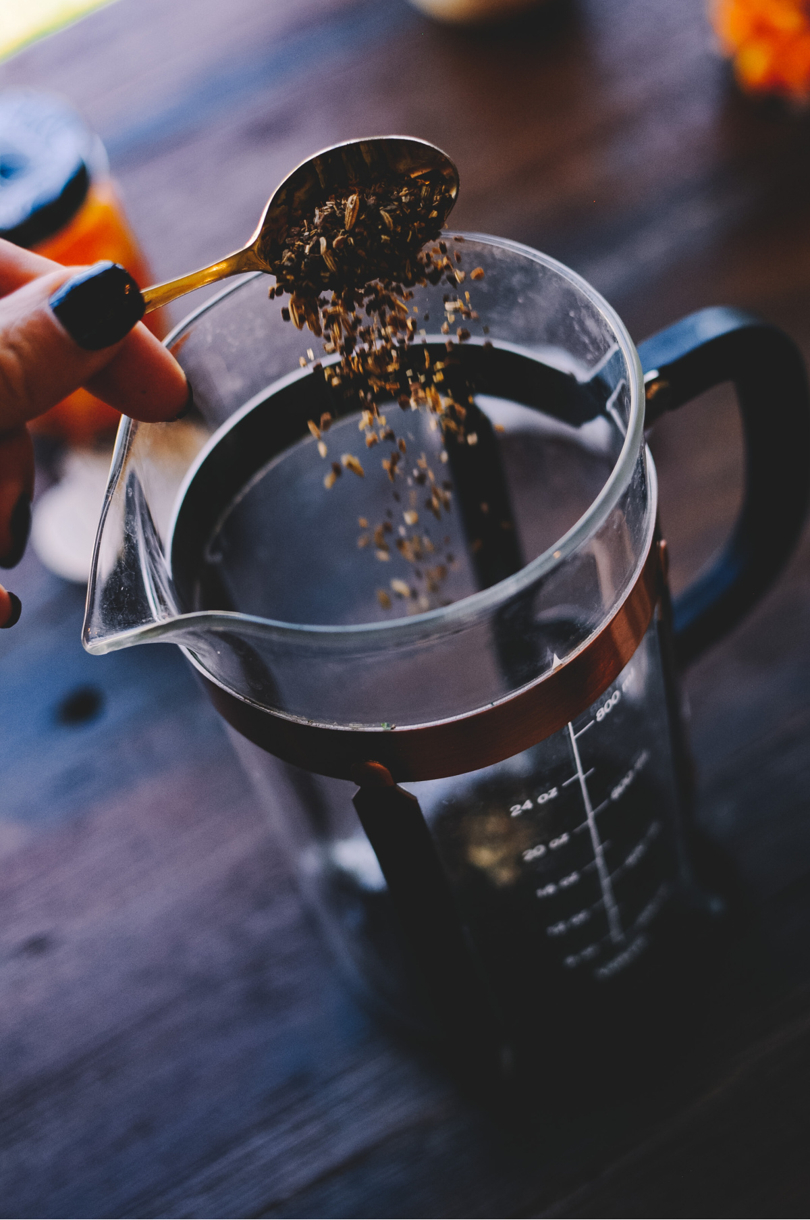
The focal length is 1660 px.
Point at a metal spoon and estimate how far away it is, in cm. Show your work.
Location: (309, 196)
Opposite edges: (143, 297), (426, 140)
Apparent span = √((426 - 143)² + (297 - 140)²) = 324 px
True span ≈ 5.3 cm
Distance from the camera = focal length · true span / apparent span = 1660 · 5.3 / 324 = 27.2 cm
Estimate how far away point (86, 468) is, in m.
0.400
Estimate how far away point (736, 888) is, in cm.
32.1
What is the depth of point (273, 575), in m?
0.313
